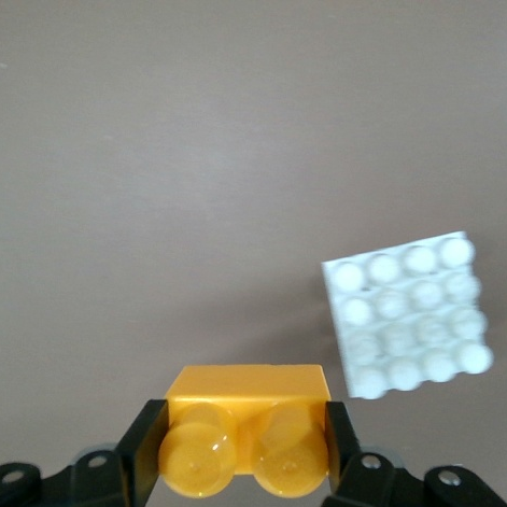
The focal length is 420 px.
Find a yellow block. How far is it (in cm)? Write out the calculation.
Position in the image: (241, 419)
Opposite edges: (169, 431), (323, 431)
Size in pixels = 323 - 169 = 154 px
Physical size ~ 5.1 cm
Depth = focal length * physical size / size in pixels = 420 * 5.1 / 154 = 13.9 cm
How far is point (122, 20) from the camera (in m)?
0.34
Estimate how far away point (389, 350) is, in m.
0.36
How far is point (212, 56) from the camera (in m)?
0.35
